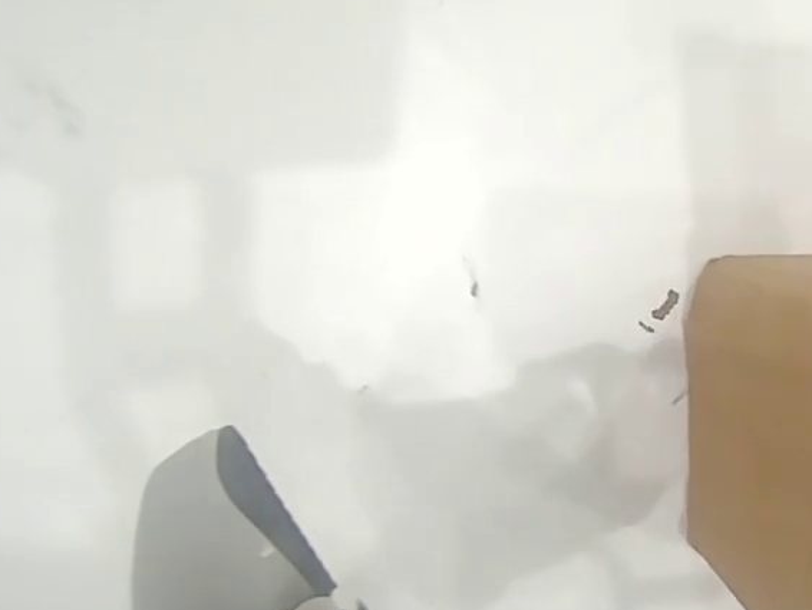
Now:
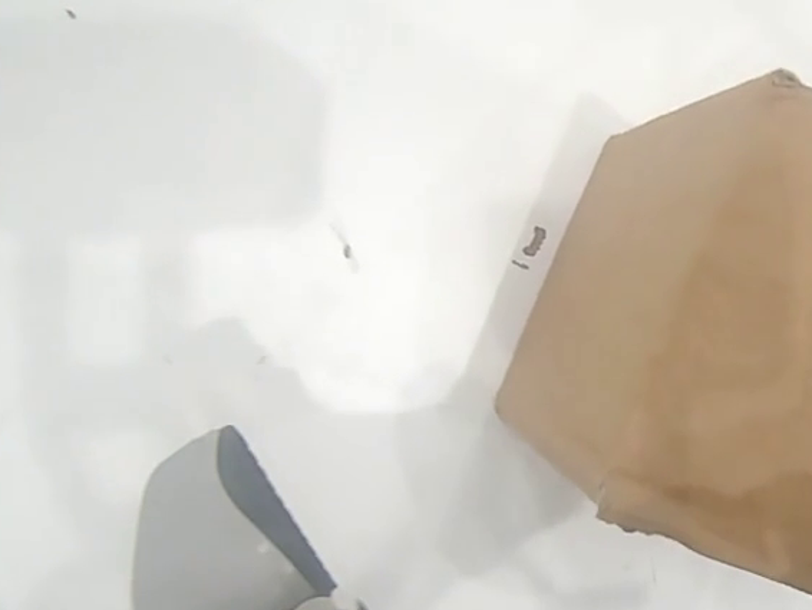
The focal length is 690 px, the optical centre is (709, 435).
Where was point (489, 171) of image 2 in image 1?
[637, 226]
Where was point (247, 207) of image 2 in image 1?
[380, 227]
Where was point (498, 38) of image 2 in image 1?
[675, 88]
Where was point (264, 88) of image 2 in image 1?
[424, 103]
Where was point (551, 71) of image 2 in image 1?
[721, 131]
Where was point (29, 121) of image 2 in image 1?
[161, 96]
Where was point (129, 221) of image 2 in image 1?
[252, 223]
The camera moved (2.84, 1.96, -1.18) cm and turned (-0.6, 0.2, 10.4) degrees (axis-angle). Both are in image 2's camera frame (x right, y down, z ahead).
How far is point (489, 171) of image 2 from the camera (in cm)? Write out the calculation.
In image 1: (637, 226)
Lens distortion: small
Corrected for the turn = (637, 226) rotated by (0.6, -0.2, -10.4) degrees = (597, 235)
Parallax in x = 597 − 489 = 108 px
Pixels from centre = 597 − 709 = -112 px
Depth = (focal length × move right − pixels from centre × move ahead) / parallax = (690 × 2.84 − (-112) × (-1.18)) / 108 = (1959.6 − 132.16) / 108 = 1827.44 / 108 = 16.9 cm
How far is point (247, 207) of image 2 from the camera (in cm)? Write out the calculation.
In image 1: (380, 227)
Lens distortion: too large to triangulate
Estimated depth ≈ 14.5 cm
